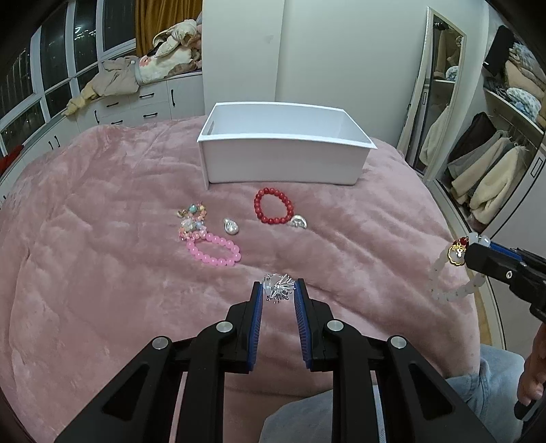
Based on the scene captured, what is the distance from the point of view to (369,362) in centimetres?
6.1

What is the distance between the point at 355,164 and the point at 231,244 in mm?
250

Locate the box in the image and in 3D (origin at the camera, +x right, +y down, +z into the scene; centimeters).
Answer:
(283,163), at (1.4, -11.8, 33.0)

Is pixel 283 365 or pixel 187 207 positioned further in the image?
pixel 187 207

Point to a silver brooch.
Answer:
[278, 288]

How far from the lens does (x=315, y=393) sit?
0.579ft

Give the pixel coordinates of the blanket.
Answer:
(102, 238)

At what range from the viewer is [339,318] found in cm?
23.3

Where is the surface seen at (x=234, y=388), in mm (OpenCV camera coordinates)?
(-43, 165, 176)

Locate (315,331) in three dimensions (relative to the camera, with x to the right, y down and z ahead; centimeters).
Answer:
(1.6, 3.9, 7.7)

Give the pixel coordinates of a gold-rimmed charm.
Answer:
[457, 254]

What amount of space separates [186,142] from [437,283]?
0.58m

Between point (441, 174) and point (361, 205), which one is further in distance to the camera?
point (441, 174)

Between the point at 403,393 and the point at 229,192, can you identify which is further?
the point at 229,192

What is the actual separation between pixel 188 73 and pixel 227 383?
1548 millimetres

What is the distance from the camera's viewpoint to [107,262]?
0.806ft

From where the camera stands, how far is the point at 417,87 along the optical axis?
78.3cm

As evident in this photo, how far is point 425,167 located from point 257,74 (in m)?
1.70

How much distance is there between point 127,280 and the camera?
0.775 ft

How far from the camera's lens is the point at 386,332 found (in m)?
0.22

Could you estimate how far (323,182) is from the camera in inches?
14.62
